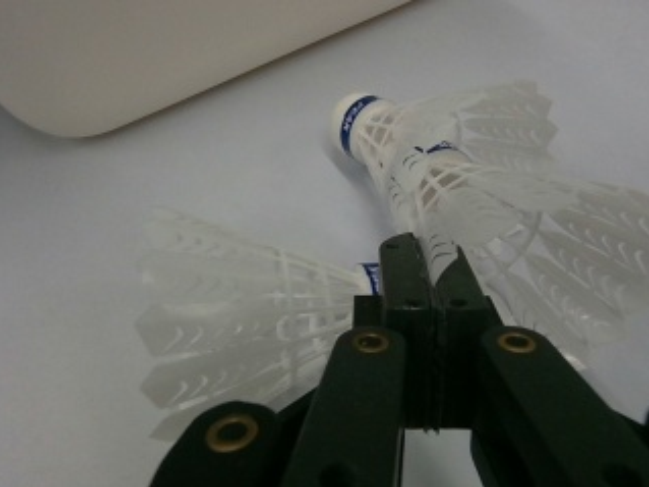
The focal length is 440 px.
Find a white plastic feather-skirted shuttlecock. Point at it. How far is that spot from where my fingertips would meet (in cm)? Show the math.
Where the fingertips would meet: at (412, 269), depth ≈ 11.2 cm
White plastic feather-skirted shuttlecock: at (562, 237), depth ≈ 11.8 cm
Ahead = object depth − fingertip depth = 11.8 − 11.2 = 0.6 cm
Right of the fingertips ≈ 4.1 cm
Down from the fingertips ≈ -0.8 cm
Total distance = √(ahead² + right² + down²) = √(0.6² + 4.1² + (-0.8)²) = 4.2 cm
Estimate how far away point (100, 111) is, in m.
0.184
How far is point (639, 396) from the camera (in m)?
0.130
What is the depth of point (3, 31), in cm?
14.8
